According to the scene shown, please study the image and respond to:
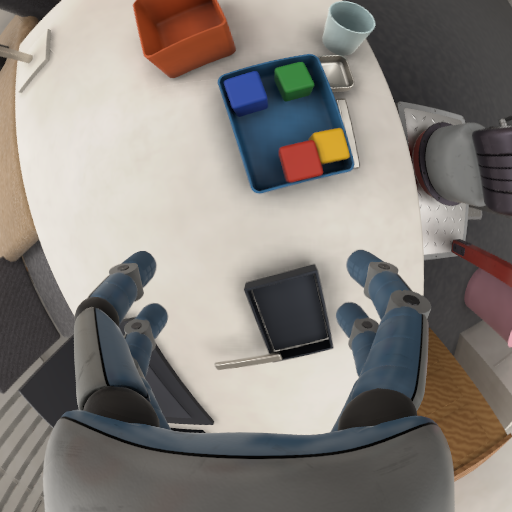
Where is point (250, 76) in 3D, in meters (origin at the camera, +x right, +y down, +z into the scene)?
(-0.006, -0.194, 0.192)

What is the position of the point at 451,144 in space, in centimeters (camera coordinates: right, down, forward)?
(32.4, -18.5, 24.5)

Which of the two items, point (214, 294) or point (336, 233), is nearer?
point (336, 233)

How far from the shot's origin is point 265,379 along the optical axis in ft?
1.27

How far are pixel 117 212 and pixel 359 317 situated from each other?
34.6 cm

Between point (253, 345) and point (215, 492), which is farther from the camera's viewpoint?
point (253, 345)

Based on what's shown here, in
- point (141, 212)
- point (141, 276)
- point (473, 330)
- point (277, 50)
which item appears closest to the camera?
point (141, 276)

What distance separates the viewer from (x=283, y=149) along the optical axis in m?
0.22

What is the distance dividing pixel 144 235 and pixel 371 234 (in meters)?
0.33

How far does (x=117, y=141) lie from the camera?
0.873ft

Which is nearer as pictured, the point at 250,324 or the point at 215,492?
the point at 215,492

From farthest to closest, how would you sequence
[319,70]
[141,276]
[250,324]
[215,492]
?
[250,324]
[319,70]
[141,276]
[215,492]

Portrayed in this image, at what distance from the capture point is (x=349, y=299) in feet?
1.05

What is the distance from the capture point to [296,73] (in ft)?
0.62

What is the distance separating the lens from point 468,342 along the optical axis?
1.08 m

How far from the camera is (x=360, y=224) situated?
0.28 m

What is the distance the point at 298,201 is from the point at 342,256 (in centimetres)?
9.8

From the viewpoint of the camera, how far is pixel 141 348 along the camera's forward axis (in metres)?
0.10

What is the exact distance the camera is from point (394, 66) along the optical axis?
2.371ft

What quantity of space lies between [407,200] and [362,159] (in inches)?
3.53

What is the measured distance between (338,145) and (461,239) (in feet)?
1.46

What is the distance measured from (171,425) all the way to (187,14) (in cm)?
91.5

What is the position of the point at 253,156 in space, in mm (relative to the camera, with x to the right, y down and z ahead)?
(-3, -121, 259)
